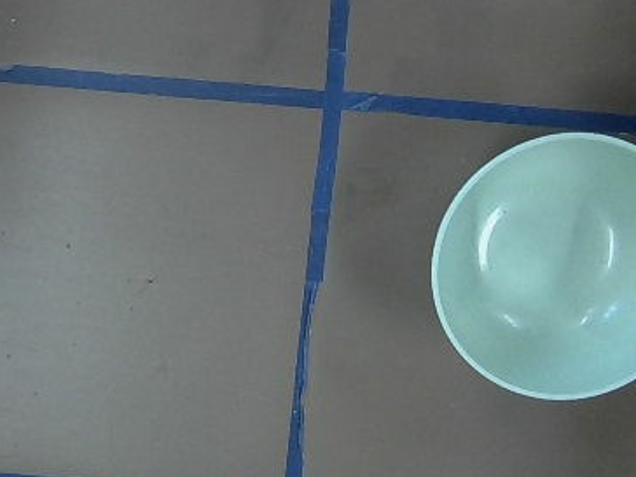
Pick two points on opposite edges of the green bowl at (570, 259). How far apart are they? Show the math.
Real size ≈ 13.5 cm
Edges: (568, 133), (568, 399)
Size in pixels = 399 - 133 = 266 px
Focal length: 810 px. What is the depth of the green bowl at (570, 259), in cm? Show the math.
Distance from the camera = focal length * real size / size in pixels = 810 * 13.5 / 266 = 41.1 cm
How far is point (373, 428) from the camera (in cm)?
48.0
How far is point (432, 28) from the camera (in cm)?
43.8
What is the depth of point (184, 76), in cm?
44.4
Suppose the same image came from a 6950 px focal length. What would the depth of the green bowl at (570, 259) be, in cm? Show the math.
Distance from the camera = focal length * real size / size in pixels = 6950 * 13.5 / 266 = 352.7 cm
